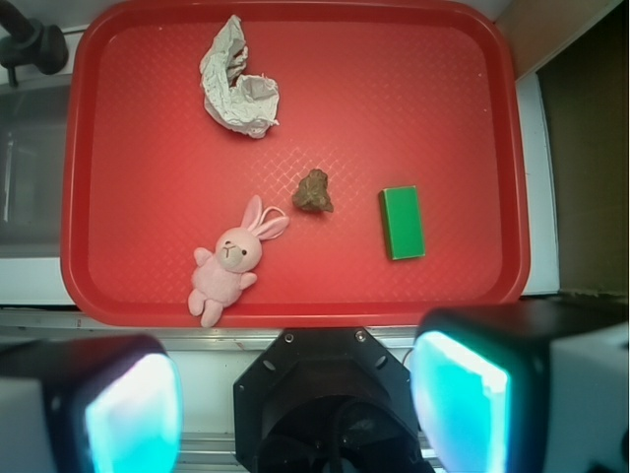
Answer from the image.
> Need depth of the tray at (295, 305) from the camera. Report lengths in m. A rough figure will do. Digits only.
0.28
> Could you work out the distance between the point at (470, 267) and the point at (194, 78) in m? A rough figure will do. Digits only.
0.30
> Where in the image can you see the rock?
(313, 191)
